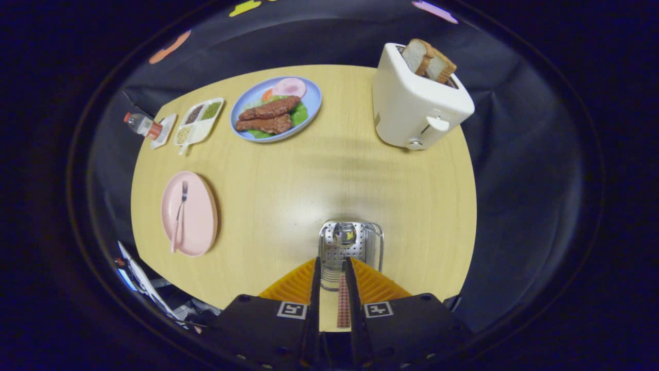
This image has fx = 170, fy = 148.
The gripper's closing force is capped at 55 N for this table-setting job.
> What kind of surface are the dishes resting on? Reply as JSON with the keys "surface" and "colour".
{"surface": "table", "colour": "light wood"}
> Determine whether the white toaster at pixel 414,105 is located at a distance greater than 90 mm from the camera. Yes or no?
yes
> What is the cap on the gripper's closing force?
55 N
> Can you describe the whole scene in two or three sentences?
A wide-angle view looks down on a light wood-coloured table set with food, including a blue plate of browned meat with greens, a white toaster holding bread, and a divided white dish. A pink plate with a fork on it sits to the left, and a perforated metal holder stands near the gripper. Dark fabric surrounds the table.
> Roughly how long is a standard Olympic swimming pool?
50 metres
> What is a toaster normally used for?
Browning slices of bread
